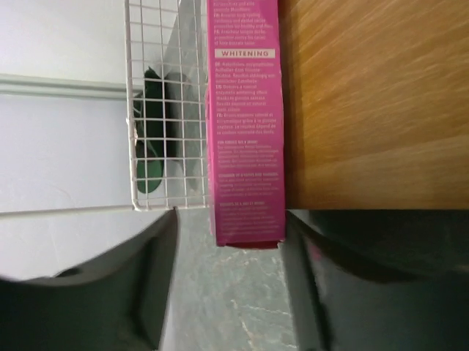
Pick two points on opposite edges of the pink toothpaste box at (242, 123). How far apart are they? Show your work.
Real span: about 3.3 cm
Endpoints: (207, 124), (282, 123)
Span in the image = sqrt((282 - 207)^2 + (124 - 123)^2) = 75 px
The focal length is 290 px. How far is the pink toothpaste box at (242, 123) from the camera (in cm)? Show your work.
Distance from the camera = focal length * real span / span in the image = 290 * 3.3 / 75 = 12.8 cm
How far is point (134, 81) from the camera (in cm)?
61.1
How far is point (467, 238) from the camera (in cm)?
8.1
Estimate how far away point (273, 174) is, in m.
0.125
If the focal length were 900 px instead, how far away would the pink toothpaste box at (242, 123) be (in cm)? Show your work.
Distance from the camera = focal length * real span / span in the image = 900 * 3.3 / 75 = 39.6 cm
